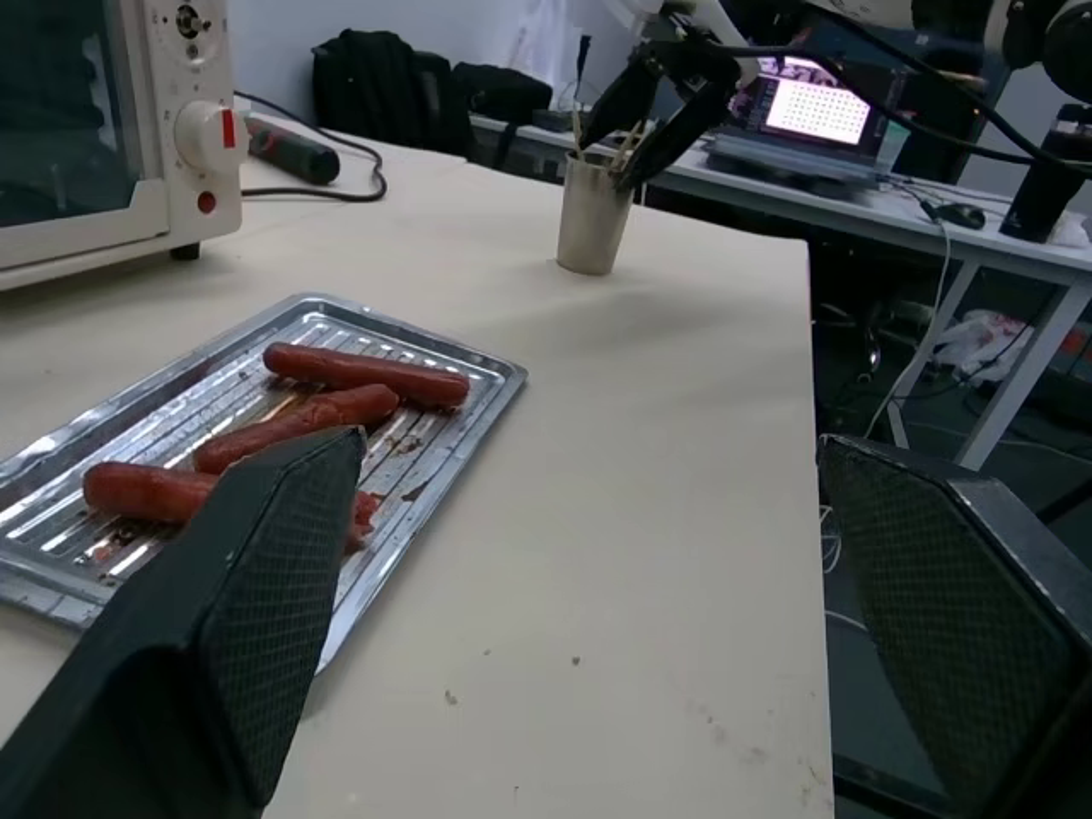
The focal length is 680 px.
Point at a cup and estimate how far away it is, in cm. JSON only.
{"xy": [592, 209], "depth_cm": 50.6}
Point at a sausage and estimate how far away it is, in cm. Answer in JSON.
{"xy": [422, 384], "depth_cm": 31.2}
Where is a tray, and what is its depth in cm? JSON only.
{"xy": [65, 553], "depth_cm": 20.4}
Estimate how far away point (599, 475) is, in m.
0.301
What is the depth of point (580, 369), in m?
0.387
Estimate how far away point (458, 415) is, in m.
0.315
